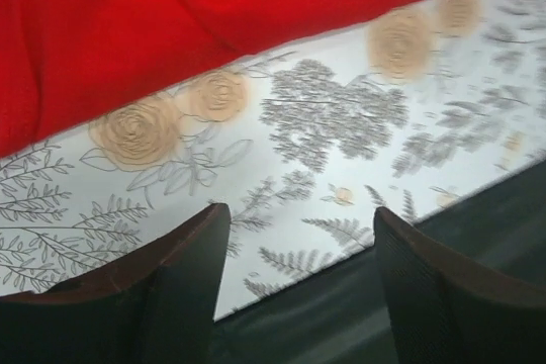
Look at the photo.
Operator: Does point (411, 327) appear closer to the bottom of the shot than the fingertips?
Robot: Yes.
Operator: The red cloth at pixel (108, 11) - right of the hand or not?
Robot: No.
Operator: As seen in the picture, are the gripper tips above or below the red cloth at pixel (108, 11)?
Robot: Below.
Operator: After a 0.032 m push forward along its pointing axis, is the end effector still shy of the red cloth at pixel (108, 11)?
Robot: Yes.
